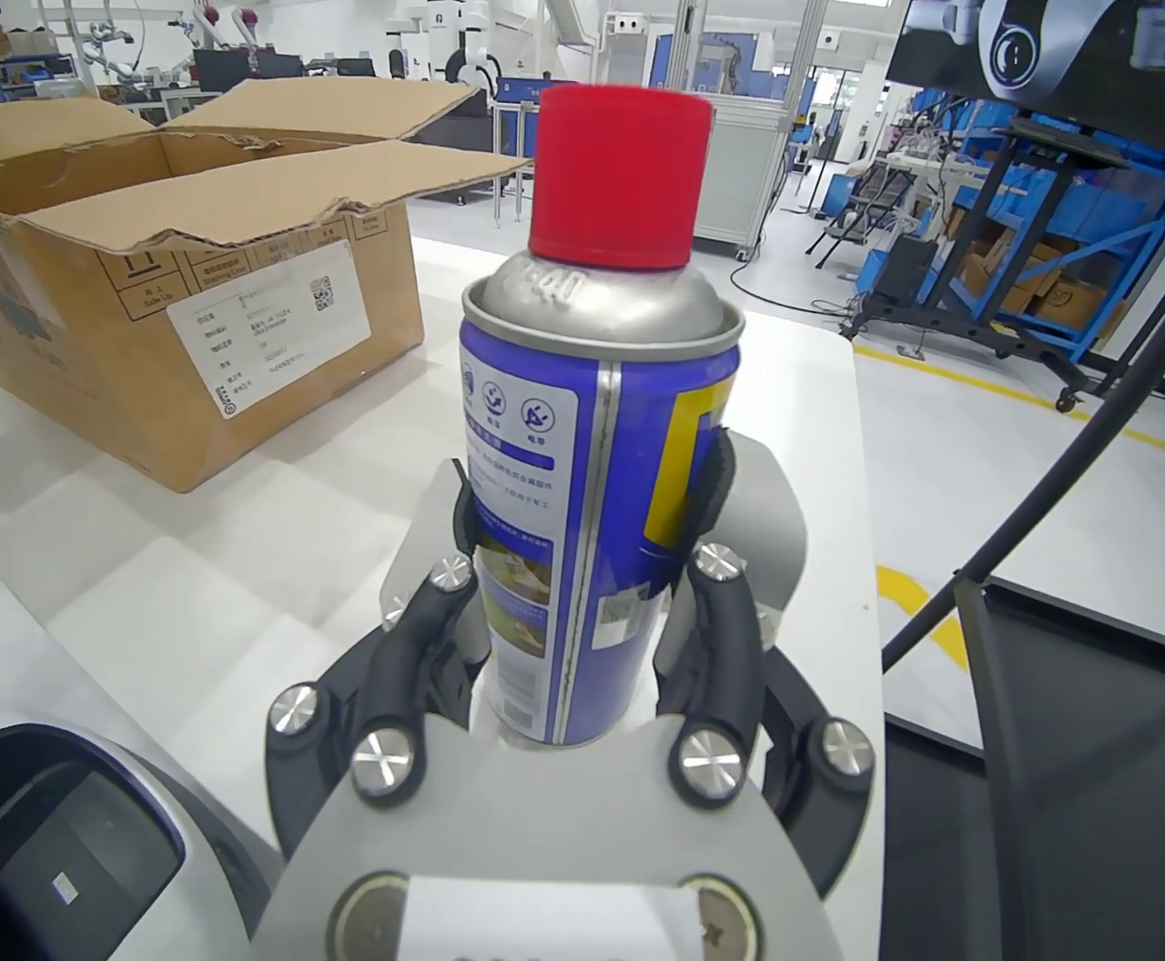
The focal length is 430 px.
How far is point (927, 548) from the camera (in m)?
1.14
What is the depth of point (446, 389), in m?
0.35
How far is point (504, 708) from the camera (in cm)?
15.1
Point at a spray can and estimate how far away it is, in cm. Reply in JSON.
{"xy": [597, 366], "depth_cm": 7.8}
